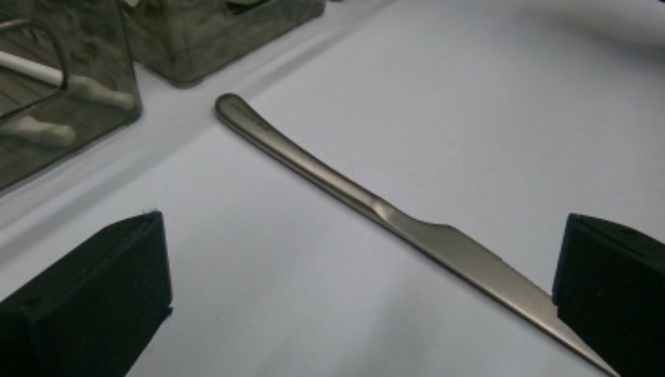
Of the knife at (396, 223) and point (155, 46), the one nearer the lens is the knife at (396, 223).
Measured from the camera, the closer of point (219, 11) and point (552, 259) is point (552, 259).
Ranking point (173, 19) and point (172, 354) by depth, the farther comes out as point (173, 19).
The distance of the knife at (396, 223) from point (155, 46) is about 161 mm.
